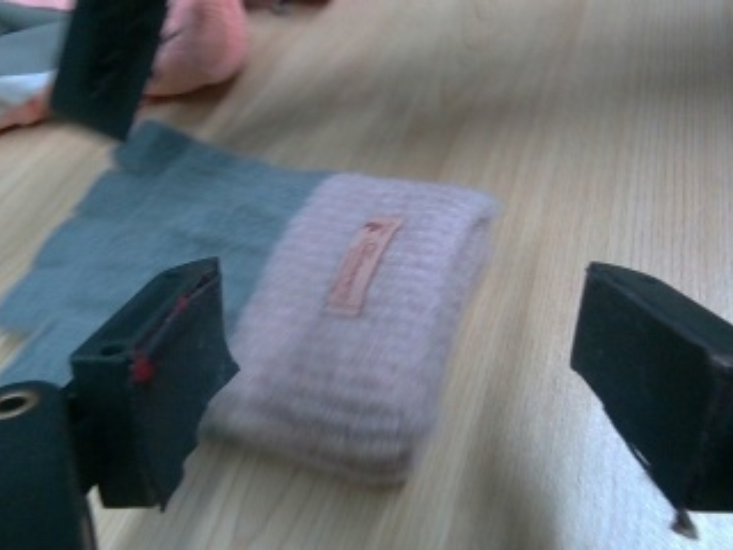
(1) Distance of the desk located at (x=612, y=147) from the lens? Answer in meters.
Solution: 0.19 meters.
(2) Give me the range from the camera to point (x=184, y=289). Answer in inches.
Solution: It's 3 inches away.
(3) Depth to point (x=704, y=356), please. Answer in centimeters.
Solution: 7 centimeters, roughly.
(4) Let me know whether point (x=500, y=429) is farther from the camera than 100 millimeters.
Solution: Yep
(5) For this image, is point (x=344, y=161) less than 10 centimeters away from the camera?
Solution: Nope
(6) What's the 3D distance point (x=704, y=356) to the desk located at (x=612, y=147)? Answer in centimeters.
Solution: 14 centimeters or so.
